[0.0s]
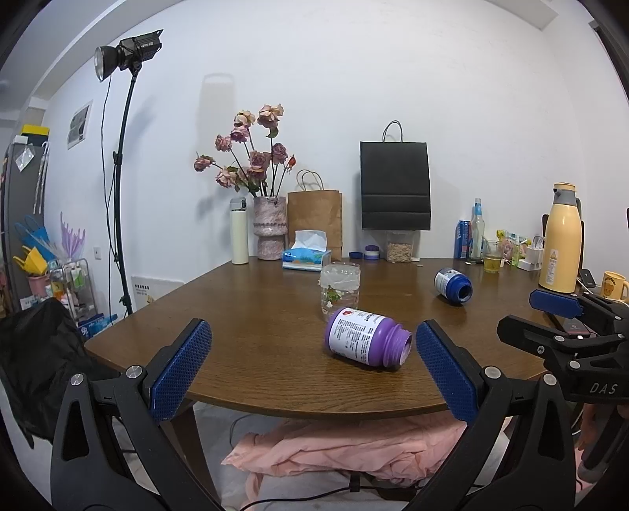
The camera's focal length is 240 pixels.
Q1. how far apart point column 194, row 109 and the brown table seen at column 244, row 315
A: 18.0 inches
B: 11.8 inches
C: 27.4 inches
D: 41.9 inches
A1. D

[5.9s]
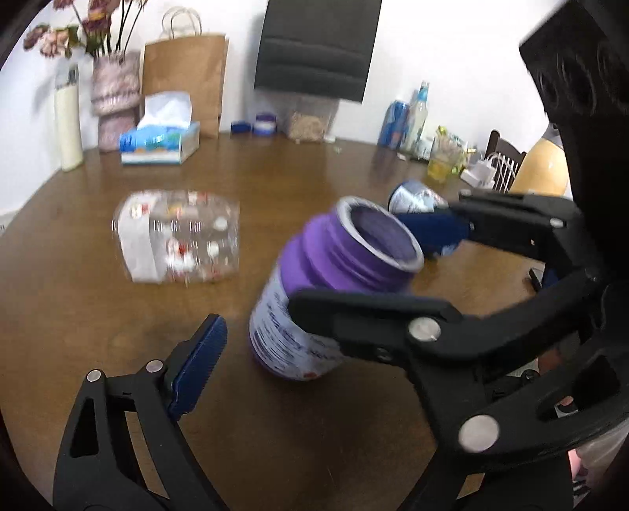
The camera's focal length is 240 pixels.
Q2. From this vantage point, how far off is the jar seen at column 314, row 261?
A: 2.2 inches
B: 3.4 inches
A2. B

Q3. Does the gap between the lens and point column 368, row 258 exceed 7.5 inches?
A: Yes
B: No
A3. B

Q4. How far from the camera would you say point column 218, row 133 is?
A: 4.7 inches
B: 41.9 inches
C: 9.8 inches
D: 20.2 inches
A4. D

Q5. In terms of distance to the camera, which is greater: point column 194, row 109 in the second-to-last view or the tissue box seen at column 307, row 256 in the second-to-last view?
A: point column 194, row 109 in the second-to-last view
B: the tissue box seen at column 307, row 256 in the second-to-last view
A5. A

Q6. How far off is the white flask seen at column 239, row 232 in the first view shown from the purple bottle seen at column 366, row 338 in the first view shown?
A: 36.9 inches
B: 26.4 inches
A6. B

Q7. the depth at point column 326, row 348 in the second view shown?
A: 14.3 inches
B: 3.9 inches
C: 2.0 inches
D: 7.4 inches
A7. B

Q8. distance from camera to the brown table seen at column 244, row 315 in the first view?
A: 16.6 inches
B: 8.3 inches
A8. A

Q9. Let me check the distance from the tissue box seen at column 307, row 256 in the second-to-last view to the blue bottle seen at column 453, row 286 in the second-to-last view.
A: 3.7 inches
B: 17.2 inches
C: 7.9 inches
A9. B

